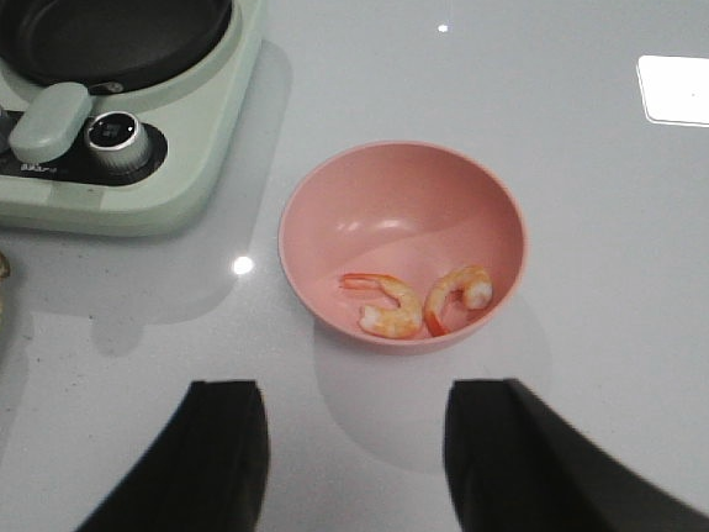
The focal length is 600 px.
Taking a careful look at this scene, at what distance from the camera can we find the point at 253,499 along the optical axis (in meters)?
0.098

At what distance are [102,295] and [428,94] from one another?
0.899ft

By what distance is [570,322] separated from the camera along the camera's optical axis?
0.356 metres

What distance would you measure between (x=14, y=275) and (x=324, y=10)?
0.325 metres

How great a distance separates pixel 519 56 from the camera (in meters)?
0.482

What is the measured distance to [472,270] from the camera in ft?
1.139

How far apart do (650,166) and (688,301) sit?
0.106 metres

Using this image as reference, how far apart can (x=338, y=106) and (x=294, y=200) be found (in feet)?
0.489

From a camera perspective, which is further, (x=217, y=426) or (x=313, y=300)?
(x=313, y=300)

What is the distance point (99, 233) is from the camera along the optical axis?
0.372 metres

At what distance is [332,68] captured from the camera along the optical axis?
18.94 inches

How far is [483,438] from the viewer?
95 millimetres

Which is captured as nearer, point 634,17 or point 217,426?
point 217,426

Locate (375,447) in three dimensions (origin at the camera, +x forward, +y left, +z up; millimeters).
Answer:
(320, -11, -96)

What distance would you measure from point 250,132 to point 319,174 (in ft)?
0.400

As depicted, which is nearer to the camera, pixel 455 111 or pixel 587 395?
pixel 587 395

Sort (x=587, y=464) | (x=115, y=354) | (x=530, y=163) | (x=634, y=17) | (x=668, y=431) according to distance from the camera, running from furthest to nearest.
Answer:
(x=634, y=17) → (x=530, y=163) → (x=115, y=354) → (x=668, y=431) → (x=587, y=464)

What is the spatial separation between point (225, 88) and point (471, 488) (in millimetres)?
341

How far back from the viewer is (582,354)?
0.345 meters

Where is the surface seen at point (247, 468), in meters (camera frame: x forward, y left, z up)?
(0.093, 0.016, -0.031)

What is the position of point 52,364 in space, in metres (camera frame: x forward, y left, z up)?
(0.352, 0.175, -0.057)

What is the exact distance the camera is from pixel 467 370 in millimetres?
342

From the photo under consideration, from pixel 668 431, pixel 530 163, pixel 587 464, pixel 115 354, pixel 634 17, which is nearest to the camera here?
pixel 587 464
